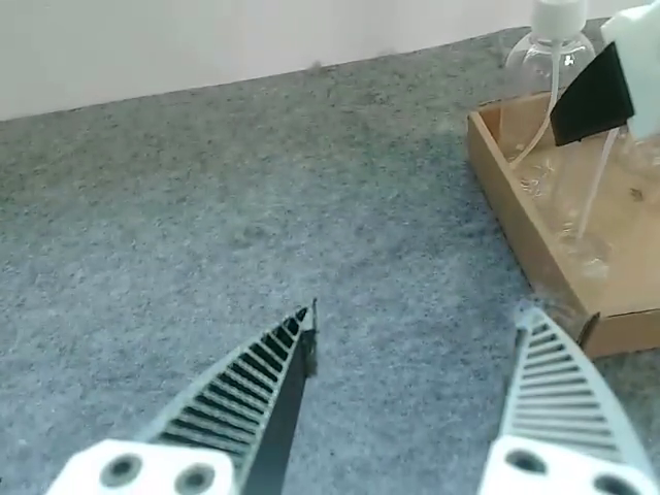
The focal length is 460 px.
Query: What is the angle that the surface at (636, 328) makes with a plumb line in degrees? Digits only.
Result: 2
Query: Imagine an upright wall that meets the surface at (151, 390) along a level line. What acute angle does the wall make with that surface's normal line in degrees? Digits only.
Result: 0
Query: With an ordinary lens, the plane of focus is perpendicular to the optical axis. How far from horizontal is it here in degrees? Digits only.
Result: 41
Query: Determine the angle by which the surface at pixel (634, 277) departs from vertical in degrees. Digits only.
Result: 88
